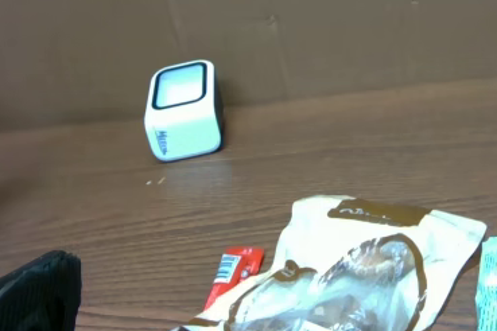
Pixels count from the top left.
If a tool must reach the pouch from the side facing the scanner, is that left or right, from the camera's view? -> left
Tapping the scanner on its left side as the camera sees it: will that move the scanner away from the pouch? -> no
Suppose a depth sensor's output is colored so far things are bright and near things are dark. Which of the scanner or the pouch shows up brighter? -> the scanner
If the robot collected items in top-down order as shown in the photo, which of the pouch or the scanner would be collected later? -> the pouch
Zoomed in at the top of this image and scrolling down, which of the scanner or the pouch comes into view first? -> the scanner
